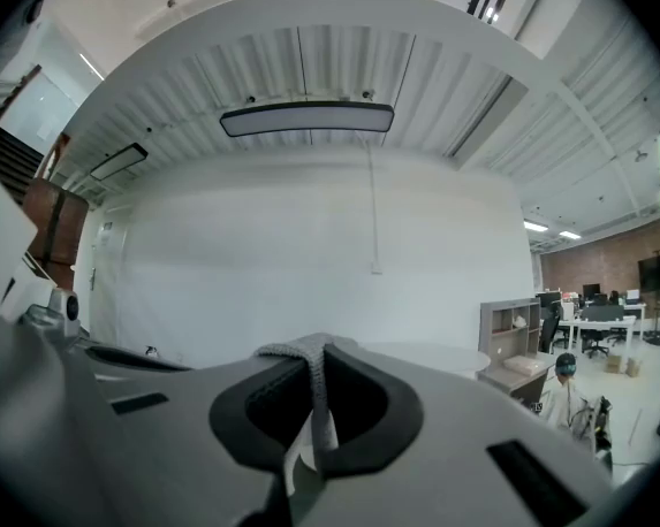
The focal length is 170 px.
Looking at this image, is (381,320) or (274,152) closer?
(381,320)

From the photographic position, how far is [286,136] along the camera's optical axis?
1414mm

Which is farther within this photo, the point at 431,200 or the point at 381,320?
the point at 431,200

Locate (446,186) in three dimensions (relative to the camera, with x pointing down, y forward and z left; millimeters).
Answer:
(-744, 1452, -1159)

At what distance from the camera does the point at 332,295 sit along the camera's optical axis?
4.243ft

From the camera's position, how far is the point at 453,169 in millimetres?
1492

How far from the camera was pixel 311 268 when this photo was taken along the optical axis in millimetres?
1321

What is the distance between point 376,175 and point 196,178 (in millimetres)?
1857

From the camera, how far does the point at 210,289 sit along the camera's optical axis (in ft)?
4.209

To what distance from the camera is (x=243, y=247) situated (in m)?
1.337

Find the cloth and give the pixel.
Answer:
(313, 352)

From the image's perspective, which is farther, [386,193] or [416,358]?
[386,193]

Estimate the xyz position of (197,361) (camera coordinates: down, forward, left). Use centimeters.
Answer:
(88.9, 118.6, 115.6)

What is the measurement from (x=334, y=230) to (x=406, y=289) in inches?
28.80

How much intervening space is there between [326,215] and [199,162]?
160.7 centimetres

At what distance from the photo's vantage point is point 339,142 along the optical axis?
4.973 feet

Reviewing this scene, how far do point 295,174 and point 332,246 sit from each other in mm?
767

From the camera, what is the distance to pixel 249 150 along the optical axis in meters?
1.494
